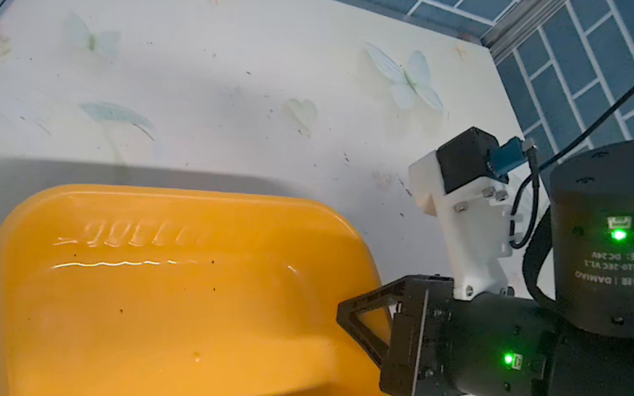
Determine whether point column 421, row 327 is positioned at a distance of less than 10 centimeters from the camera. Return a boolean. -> false
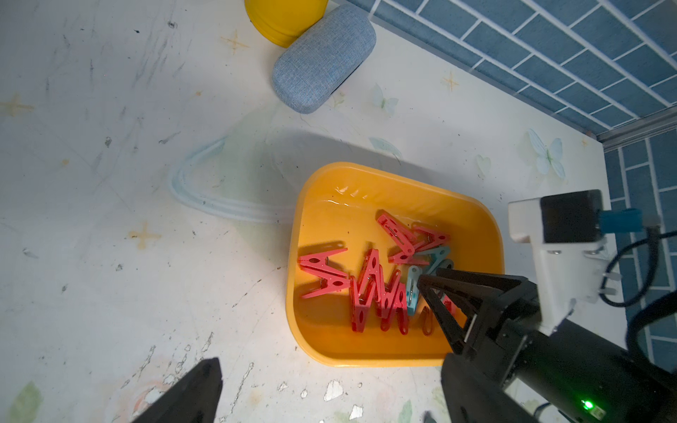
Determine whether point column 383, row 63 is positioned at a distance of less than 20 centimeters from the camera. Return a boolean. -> false
